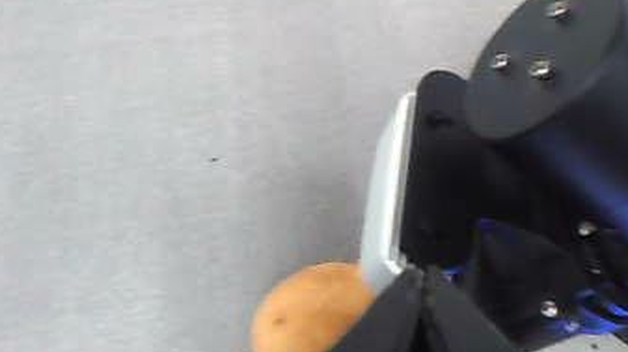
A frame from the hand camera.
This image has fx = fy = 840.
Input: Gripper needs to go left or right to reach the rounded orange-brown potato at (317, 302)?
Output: I'd say left.
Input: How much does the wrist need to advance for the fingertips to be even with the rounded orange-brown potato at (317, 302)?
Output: Around 24.2cm to go.
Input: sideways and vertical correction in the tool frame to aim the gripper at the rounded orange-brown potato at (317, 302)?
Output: It's 5.0cm to the left and 14.8cm down.
